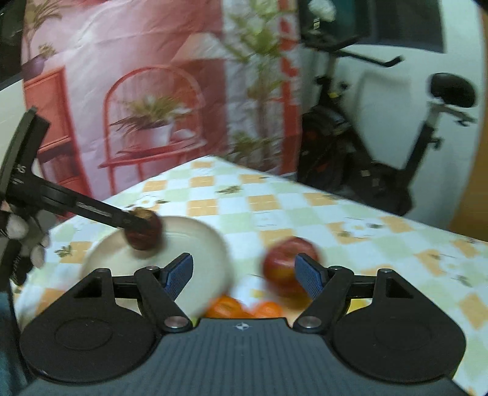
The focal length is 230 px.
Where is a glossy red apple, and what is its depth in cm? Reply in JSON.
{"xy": [278, 264], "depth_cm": 21.5}
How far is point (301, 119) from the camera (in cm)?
121.0
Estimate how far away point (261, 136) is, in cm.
106.3
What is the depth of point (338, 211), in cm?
38.1
